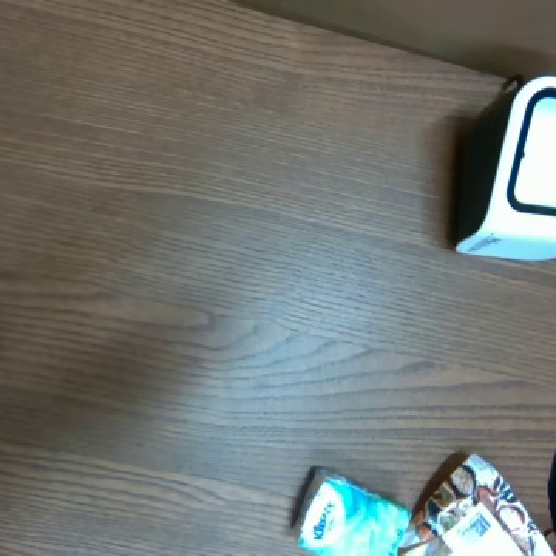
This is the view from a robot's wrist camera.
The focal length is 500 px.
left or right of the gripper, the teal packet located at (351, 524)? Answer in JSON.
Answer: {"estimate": "right"}
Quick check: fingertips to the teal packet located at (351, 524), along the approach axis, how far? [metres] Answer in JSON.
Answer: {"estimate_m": 0.174}
